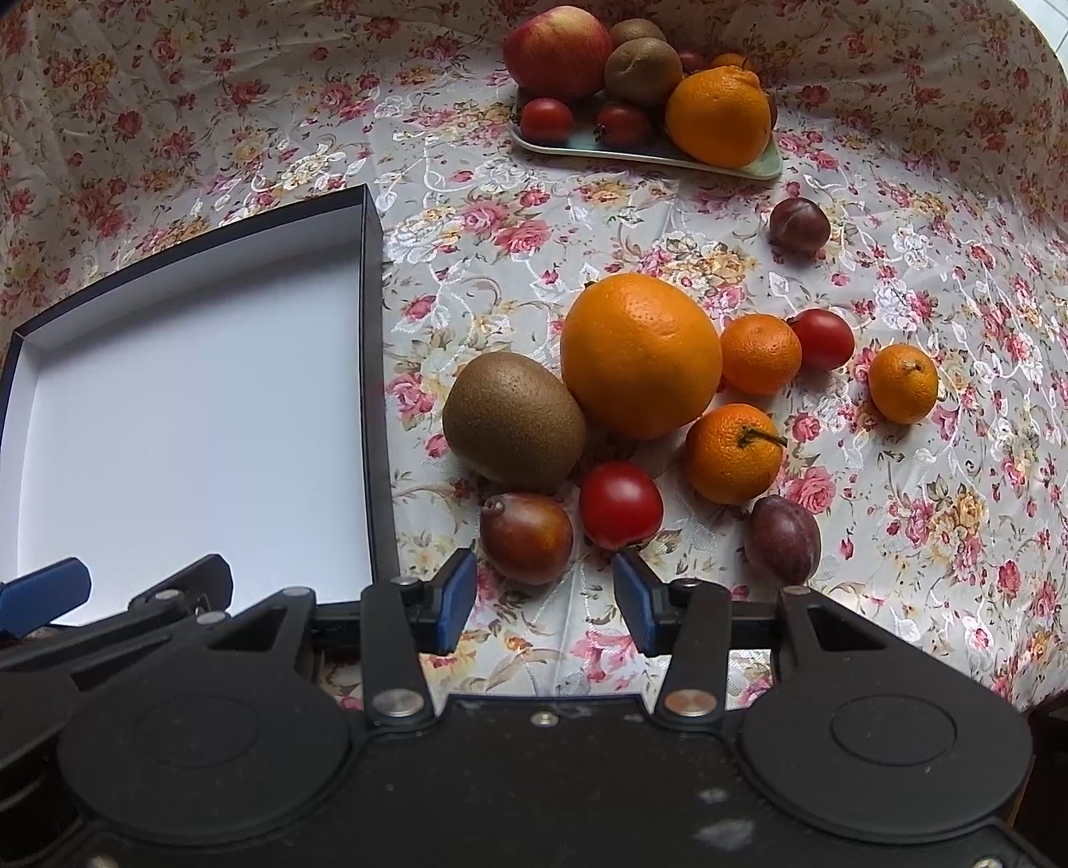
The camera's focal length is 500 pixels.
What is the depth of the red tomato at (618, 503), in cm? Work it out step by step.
True size: about 3.2 cm
Edges: (580, 517), (658, 490)
Size in pixels = sqrt((658 - 580)^2 + (517 - 490)^2) = 83 px
Depth = focal length * true size / size in pixels = 500 * 3.2 / 83 = 19.3 cm
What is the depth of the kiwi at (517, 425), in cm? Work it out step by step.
True size: about 5.6 cm
Edges: (456, 379), (573, 467)
Size in pixels = sqrt((573 - 456)^2 + (467 - 379)^2) = 146 px
Depth = focal length * true size / size in pixels = 500 * 5.6 / 146 = 19.2 cm
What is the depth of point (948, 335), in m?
0.246
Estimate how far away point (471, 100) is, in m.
0.309
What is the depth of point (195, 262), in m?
0.230
